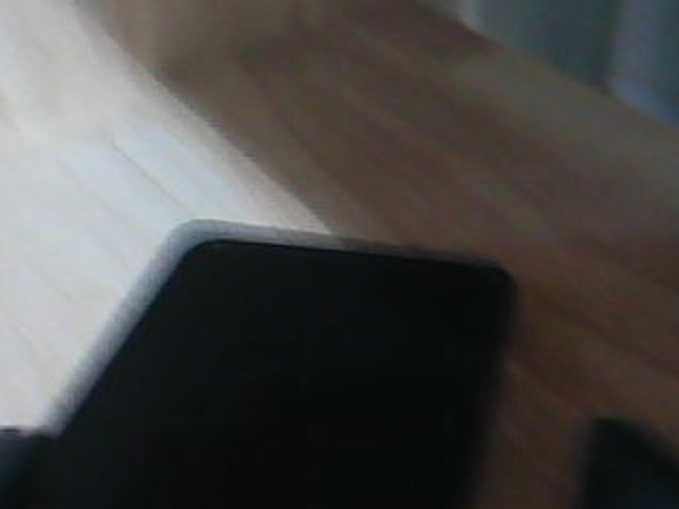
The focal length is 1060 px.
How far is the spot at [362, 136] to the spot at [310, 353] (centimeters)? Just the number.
9.8
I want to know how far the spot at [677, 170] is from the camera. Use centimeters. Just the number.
27.4
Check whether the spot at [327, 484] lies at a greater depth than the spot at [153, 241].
Nope
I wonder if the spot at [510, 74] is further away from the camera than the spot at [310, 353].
Yep
